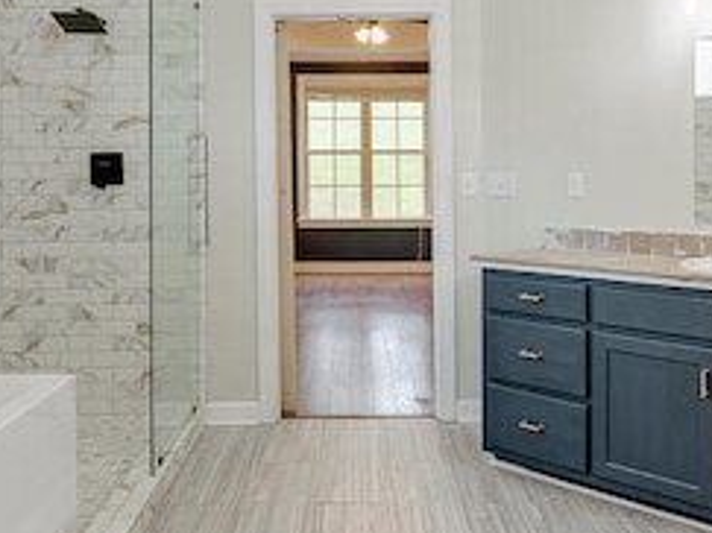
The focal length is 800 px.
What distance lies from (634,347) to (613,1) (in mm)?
1523

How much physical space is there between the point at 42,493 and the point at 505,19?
2782 millimetres

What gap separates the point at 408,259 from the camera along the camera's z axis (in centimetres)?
913

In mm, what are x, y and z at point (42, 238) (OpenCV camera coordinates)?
(-1509, -154, 3853)

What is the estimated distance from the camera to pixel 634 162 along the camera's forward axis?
134 inches

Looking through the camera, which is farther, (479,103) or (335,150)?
(335,150)

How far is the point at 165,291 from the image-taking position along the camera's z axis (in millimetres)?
3335

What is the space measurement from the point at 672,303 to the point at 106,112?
266 centimetres

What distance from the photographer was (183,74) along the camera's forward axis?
11.7 ft

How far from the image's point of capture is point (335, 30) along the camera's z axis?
8.25 meters

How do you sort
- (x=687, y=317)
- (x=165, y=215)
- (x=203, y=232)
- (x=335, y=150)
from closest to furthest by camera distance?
1. (x=687, y=317)
2. (x=165, y=215)
3. (x=203, y=232)
4. (x=335, y=150)

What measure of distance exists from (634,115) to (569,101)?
0.30m

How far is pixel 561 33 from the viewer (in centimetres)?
354

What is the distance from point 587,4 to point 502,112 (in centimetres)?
63

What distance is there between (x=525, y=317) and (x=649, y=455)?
0.66 meters

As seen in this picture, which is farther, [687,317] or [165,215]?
[165,215]

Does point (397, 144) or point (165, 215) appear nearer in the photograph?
point (165, 215)

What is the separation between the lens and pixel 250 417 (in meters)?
4.02

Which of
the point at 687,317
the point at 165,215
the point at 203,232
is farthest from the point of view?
the point at 203,232

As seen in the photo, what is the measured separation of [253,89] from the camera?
3.84 metres

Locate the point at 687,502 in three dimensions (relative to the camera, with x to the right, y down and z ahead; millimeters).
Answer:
(1148, 795, 2870)

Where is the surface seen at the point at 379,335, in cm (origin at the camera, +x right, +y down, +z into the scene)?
(18, 47, 594)

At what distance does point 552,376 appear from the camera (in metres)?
3.19
